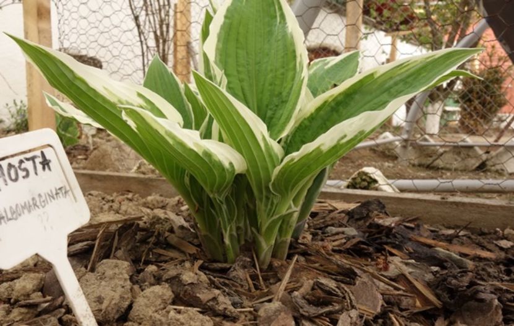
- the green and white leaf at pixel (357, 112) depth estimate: 480mm.
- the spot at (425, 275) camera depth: 532mm.
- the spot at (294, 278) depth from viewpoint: 506mm.
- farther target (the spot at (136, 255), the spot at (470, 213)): The spot at (470, 213).
